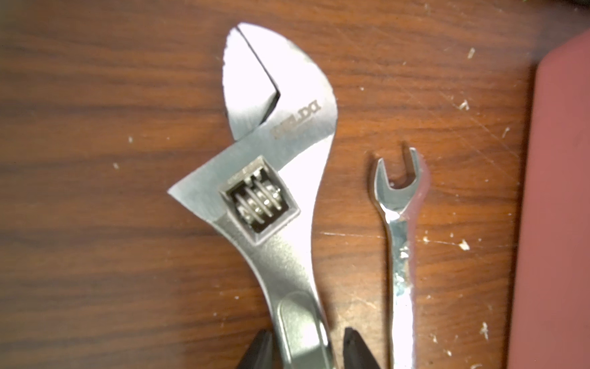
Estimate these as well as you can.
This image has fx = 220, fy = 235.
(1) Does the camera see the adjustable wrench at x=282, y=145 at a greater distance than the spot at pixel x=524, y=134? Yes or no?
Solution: no
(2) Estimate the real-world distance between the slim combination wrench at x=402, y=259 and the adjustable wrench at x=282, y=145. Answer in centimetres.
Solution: about 7.4 cm
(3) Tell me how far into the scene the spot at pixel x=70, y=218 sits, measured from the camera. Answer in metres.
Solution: about 0.080 m
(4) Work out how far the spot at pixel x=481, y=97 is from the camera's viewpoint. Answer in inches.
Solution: about 4.6 in
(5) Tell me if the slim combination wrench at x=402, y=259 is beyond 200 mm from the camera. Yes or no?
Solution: no
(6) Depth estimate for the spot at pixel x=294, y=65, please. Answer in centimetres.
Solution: about 8.8 cm
